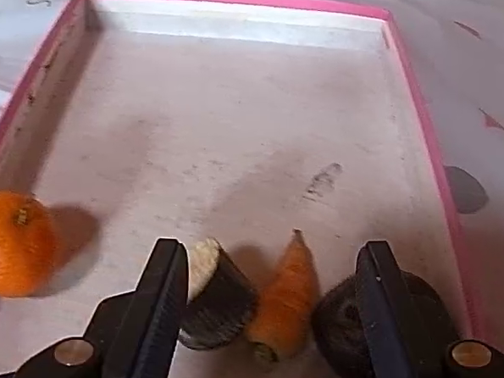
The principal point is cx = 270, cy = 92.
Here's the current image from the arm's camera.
Where is the small carrot located with respect to the camera? Answer as x, y, z in metres, with axes x right, y down, z forward.
Answer:
0.006, 0.063, 0.170
